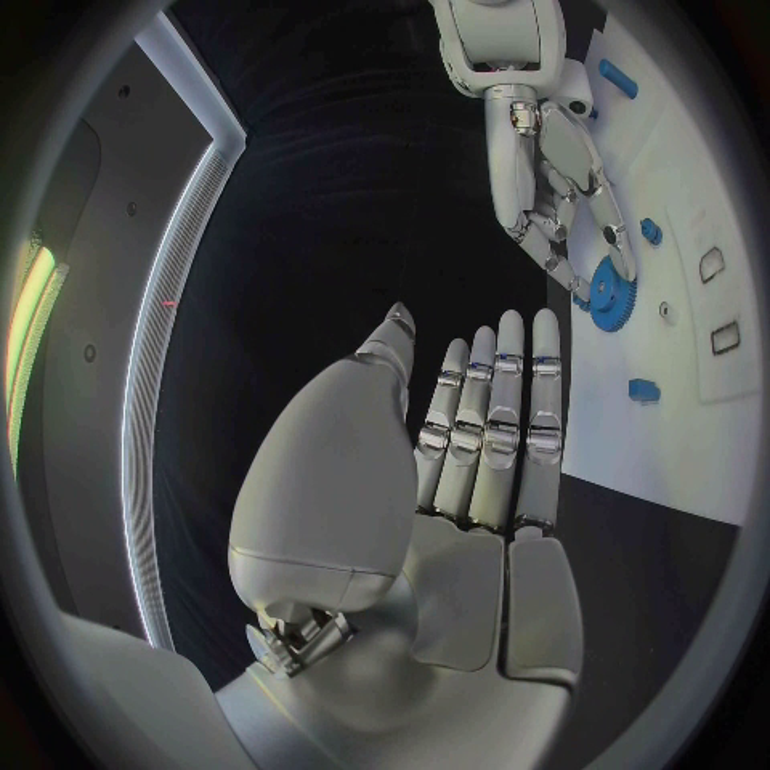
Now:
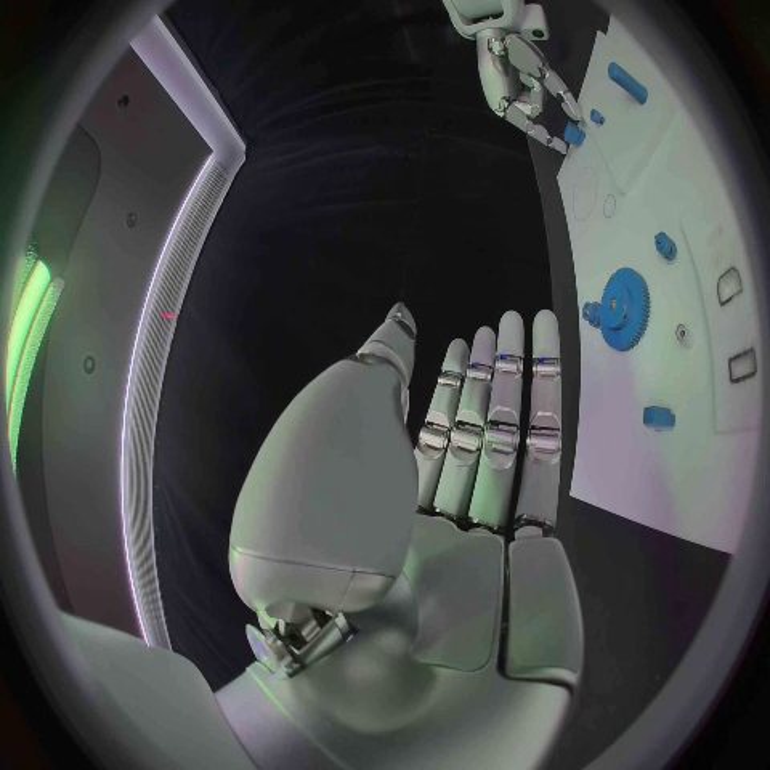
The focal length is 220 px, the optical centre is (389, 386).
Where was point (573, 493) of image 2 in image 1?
[564, 470]
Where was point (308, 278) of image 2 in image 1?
[309, 266]
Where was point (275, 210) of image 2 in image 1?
[275, 199]
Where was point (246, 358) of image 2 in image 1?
[246, 345]
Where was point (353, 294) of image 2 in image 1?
[353, 282]
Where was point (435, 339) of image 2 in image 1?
[433, 327]
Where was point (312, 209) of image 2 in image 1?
[312, 197]
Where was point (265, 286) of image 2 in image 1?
[266, 273]
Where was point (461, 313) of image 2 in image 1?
[460, 306]
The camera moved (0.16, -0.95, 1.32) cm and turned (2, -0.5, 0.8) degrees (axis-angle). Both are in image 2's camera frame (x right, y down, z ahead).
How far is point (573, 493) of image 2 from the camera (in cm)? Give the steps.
Same point in image 1: (564, 470)
Lens distortion: too large to triangulate
Depth by eye: about 17.2 cm
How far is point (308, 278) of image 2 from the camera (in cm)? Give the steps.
Same point in image 1: (309, 266)
Lens distortion: too large to triangulate
Depth by eye: about 74.3 cm
